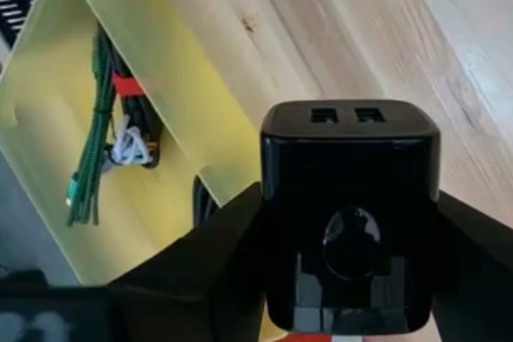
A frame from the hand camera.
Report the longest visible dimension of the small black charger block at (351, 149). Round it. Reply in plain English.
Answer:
My estimate is 4 cm.
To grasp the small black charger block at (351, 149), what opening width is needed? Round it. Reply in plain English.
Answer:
Somewhere near 3 cm.
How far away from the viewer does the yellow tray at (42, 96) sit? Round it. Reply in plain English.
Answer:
The camera is 38 cm from the yellow tray at (42, 96).
